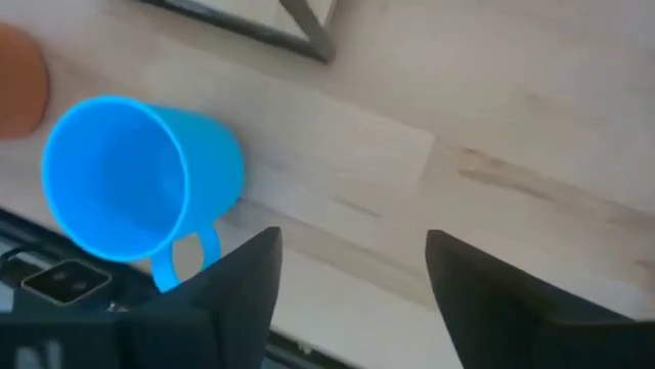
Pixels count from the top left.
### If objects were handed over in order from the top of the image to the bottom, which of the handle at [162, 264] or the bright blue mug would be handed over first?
the bright blue mug

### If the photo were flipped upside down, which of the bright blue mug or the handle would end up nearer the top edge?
the handle

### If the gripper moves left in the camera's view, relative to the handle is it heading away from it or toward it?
toward it

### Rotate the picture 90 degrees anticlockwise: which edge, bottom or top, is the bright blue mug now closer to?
bottom

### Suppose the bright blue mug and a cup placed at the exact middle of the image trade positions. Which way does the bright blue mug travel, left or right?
right

